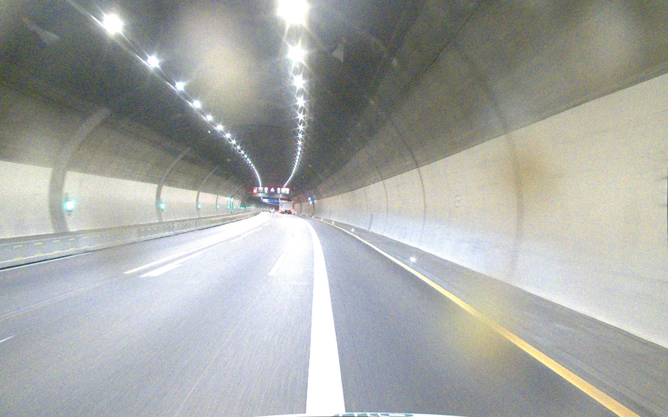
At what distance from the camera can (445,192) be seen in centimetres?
1817

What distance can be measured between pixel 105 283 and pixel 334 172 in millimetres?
45181

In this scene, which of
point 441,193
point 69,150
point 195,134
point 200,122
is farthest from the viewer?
point 195,134

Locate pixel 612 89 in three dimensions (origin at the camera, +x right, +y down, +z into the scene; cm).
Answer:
(364, -147, 748)

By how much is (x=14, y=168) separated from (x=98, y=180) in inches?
371

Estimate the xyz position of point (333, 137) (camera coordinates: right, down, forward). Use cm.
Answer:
(-39, -439, 3813)

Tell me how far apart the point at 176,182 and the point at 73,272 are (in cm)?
4112

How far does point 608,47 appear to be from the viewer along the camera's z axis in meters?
7.19

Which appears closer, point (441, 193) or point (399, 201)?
point (441, 193)

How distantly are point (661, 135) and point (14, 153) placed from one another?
23.7m

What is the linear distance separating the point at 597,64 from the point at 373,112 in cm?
1570

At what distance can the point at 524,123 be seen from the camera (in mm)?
10712

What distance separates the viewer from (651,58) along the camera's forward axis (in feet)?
21.5

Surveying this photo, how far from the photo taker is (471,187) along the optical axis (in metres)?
15.3

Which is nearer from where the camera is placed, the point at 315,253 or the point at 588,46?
the point at 588,46

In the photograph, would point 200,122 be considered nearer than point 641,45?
No

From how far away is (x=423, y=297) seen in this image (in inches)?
390

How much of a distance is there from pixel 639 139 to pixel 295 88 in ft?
78.3

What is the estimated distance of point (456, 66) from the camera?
12.3 meters

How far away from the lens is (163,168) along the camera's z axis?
149 feet

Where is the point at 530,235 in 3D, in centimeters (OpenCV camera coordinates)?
(379, 58, 1116)

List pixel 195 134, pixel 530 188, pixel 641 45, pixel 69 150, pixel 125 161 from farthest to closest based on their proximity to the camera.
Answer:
pixel 195 134, pixel 125 161, pixel 69 150, pixel 530 188, pixel 641 45

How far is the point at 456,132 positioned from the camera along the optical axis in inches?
593
